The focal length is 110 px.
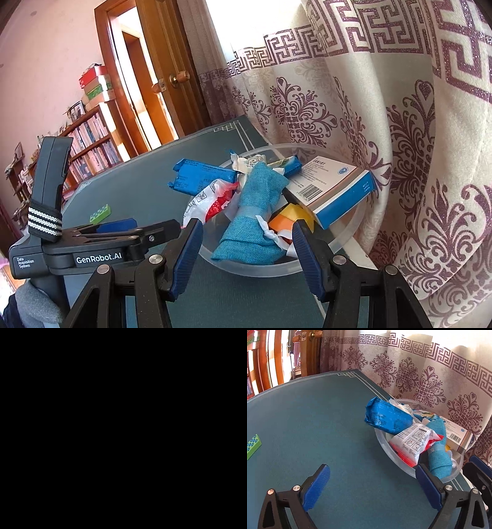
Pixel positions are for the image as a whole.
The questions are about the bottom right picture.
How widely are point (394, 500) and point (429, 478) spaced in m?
0.088

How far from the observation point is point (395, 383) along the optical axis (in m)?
0.339

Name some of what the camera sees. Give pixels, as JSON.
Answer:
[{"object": "green block", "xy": [251, 449]}, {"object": "clear bowl", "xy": [390, 451]}]

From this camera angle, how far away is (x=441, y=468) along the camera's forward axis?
12.7 cm

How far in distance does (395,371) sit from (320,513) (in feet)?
1.307

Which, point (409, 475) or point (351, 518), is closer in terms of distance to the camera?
point (351, 518)

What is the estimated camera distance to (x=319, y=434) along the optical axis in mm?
198

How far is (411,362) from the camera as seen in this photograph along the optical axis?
1.008ft

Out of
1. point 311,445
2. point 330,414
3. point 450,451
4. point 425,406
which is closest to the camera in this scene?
point 450,451

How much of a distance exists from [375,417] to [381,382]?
274 mm

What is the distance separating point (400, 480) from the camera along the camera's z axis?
0.158 metres

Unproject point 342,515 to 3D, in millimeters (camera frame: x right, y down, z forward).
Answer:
(-38, 116, 110)

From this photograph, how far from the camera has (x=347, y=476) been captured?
6.00 inches

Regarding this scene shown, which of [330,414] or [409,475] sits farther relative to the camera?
[330,414]

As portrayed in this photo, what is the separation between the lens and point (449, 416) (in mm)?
246

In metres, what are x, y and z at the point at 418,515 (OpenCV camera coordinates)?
(0.076, 0.135, 0.117)

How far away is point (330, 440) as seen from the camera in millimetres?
193

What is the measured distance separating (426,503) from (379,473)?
0.102 m
